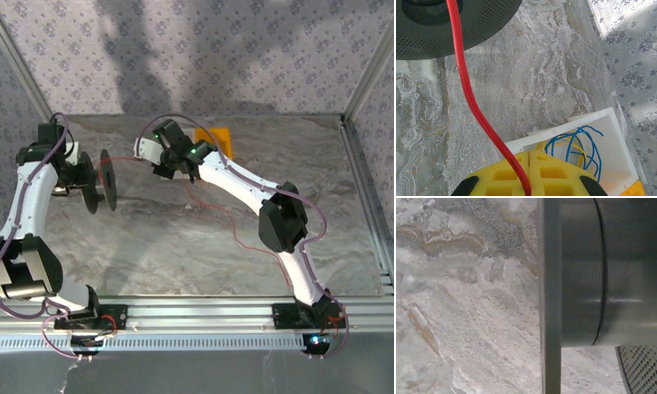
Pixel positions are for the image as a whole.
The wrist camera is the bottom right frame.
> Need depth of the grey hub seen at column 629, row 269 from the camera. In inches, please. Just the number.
5.5
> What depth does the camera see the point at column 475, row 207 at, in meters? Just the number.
0.257
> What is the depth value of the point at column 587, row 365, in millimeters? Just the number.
261
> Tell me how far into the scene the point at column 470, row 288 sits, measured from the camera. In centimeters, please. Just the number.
26.0
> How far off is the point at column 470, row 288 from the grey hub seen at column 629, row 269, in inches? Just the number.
6.2
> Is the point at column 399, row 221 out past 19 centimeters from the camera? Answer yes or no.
yes
